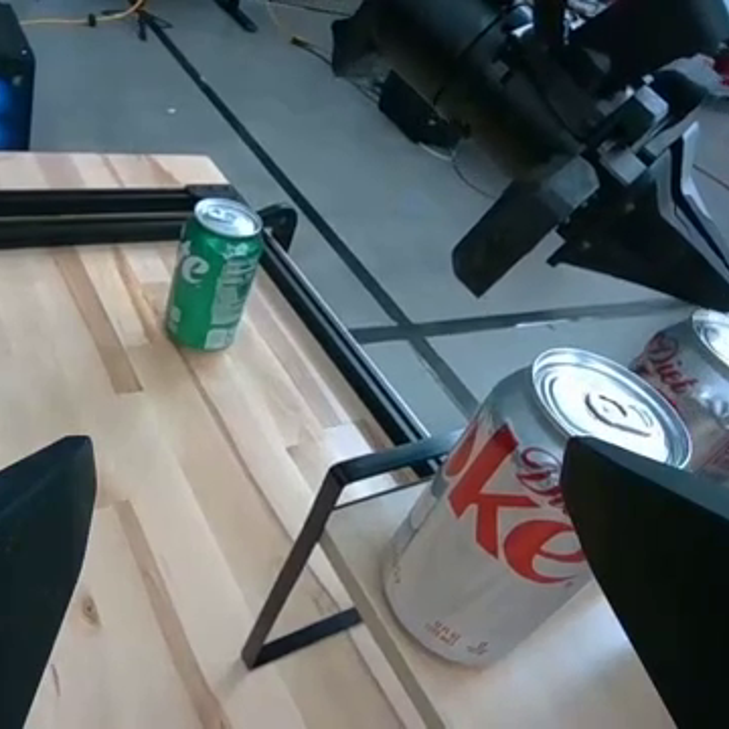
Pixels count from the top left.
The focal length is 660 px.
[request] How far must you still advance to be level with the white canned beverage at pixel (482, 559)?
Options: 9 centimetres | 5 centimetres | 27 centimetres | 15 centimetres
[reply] 9 centimetres
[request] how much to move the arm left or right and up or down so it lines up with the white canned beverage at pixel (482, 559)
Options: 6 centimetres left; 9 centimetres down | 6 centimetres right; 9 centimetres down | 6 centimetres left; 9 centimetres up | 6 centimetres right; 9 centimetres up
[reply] 6 centimetres right; 9 centimetres down
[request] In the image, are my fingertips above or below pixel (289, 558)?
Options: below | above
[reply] above
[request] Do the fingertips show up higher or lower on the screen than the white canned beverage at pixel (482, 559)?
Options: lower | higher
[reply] higher
